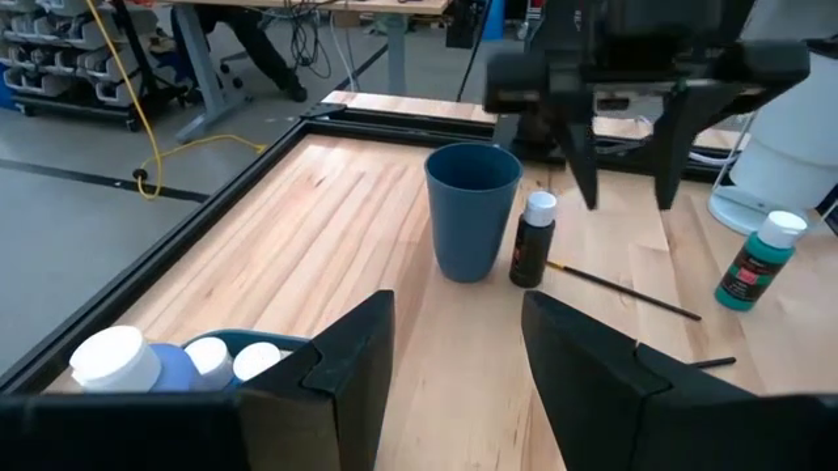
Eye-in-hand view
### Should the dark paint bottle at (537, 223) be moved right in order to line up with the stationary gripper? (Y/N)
N

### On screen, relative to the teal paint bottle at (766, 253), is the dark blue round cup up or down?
up

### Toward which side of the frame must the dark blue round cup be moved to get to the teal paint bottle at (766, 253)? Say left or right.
right

